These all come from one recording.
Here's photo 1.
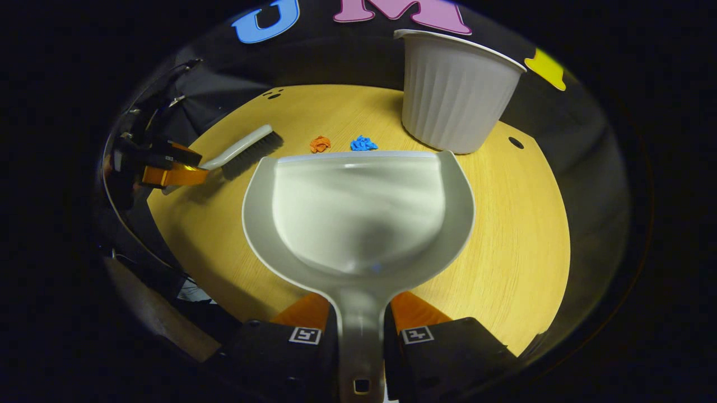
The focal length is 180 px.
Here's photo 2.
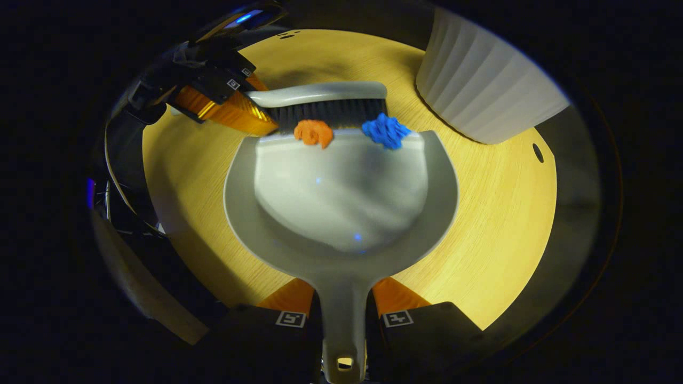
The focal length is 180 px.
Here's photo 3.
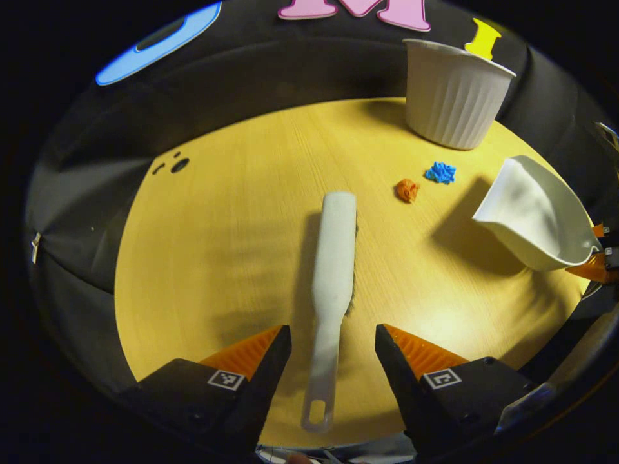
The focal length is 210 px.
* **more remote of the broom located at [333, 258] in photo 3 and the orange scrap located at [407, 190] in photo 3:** the orange scrap
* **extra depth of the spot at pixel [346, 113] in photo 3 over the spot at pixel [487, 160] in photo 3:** 0.100 m
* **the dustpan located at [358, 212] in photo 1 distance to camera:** 0.177 m
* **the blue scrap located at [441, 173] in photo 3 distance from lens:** 0.252 m
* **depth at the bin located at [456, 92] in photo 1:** 0.169 m
